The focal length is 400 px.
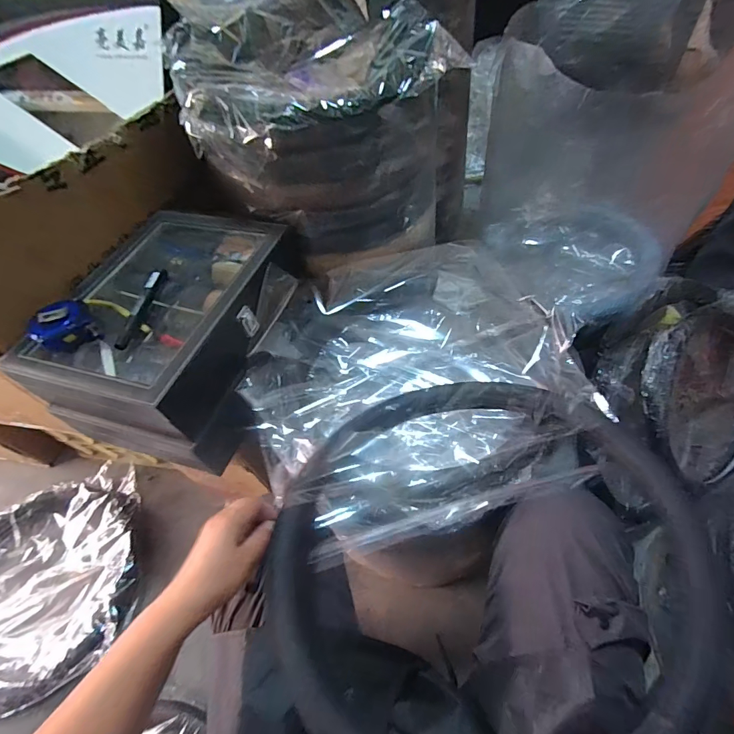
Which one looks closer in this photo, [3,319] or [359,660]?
[359,660]

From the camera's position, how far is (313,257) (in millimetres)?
697

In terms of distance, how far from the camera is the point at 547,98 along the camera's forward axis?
0.550m

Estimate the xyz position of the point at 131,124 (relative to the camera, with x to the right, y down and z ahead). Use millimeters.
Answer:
(-341, -355, 655)

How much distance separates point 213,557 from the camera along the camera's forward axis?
1.148 ft

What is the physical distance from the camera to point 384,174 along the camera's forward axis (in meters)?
0.609

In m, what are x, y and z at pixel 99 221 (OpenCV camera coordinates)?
(-0.383, -0.208, 0.639)

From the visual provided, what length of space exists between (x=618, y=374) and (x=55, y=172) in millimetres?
853

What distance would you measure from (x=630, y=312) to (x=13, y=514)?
1.334 meters

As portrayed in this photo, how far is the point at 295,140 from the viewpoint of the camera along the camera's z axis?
0.553 metres

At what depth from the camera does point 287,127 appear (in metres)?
0.526

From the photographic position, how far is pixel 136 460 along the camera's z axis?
98.3 centimetres

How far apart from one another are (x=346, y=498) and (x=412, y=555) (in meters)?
0.396

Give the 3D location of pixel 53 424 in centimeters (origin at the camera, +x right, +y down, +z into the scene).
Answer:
(-56.3, 11.0, 77.9)

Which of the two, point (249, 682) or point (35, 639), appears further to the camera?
point (35, 639)

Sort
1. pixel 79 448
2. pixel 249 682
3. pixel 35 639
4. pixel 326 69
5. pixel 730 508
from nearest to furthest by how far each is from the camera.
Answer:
pixel 249 682, pixel 730 508, pixel 326 69, pixel 35 639, pixel 79 448

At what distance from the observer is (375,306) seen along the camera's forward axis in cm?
68.7

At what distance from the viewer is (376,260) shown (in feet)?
2.358

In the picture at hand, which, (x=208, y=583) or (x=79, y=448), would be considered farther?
(x=79, y=448)

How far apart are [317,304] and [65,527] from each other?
0.766 m

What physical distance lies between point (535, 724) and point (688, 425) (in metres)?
0.752

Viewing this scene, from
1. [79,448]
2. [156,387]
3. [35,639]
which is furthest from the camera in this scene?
[79,448]

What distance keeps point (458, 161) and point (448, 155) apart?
0.263ft
